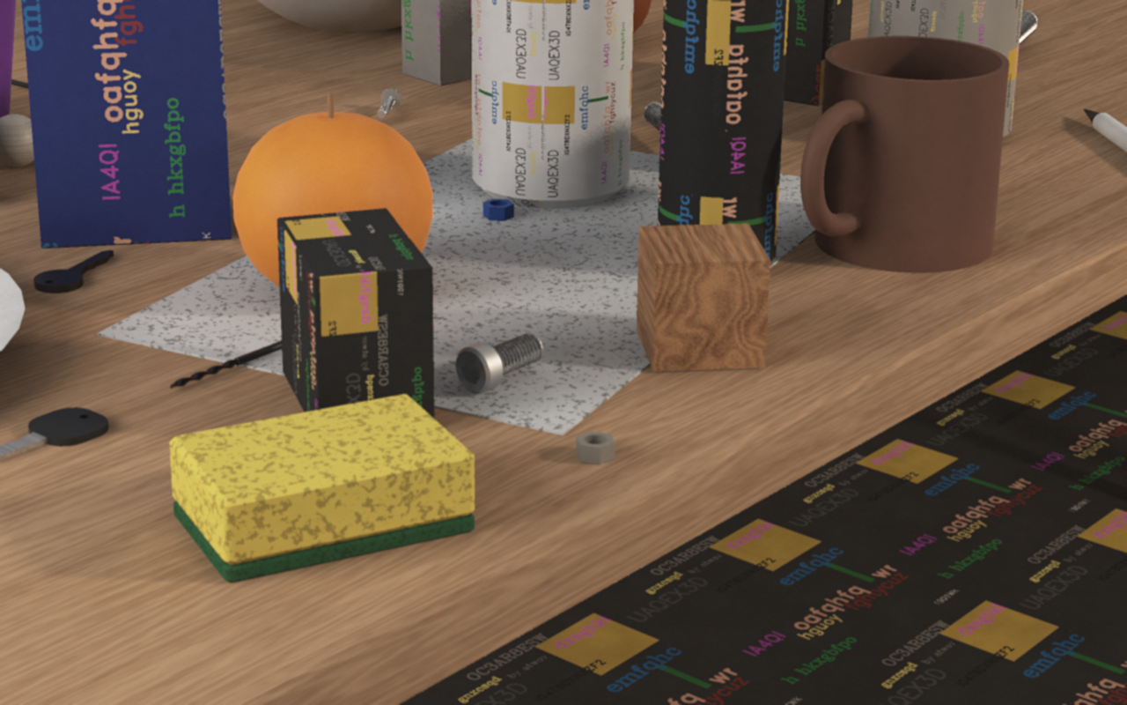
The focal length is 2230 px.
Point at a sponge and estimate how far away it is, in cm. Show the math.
Pixel: (320, 486)
Edges: (175, 514), (473, 460)
Size in pixels = √((473 − 175)² + (514 − 460)²) = 303 px
Physical size ≈ 10.3 cm
Distance from the camera = focal length × physical size / size in pixels = 2230 × 10.3 / 303 = 75.8 cm
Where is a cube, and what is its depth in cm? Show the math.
Pixel: (703, 297)
Edges: (703, 225), (703, 369)
Size in pixels = 369 − 225 = 144 px
Physical size ≈ 6.0 cm
Distance from the camera = focal length × physical size / size in pixels = 2230 × 6.0 / 144 = 92.9 cm
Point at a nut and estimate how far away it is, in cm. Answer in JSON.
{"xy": [595, 448], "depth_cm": 79.4}
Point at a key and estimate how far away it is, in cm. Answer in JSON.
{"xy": [69, 276], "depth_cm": 96.1}
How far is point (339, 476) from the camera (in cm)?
71.6
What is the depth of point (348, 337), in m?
0.80
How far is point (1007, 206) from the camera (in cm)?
107.6
